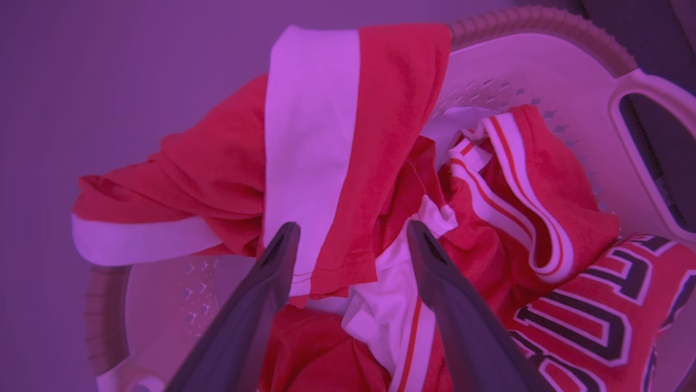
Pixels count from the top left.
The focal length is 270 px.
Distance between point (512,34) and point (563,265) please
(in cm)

13.6cm

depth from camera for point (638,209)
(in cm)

15.8cm

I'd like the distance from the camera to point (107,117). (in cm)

24.7cm

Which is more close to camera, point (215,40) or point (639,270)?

point (639,270)

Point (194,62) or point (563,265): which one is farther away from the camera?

point (194,62)

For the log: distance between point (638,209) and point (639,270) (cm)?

5.8cm

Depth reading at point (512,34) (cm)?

15.0cm

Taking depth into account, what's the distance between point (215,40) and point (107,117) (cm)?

13.1cm

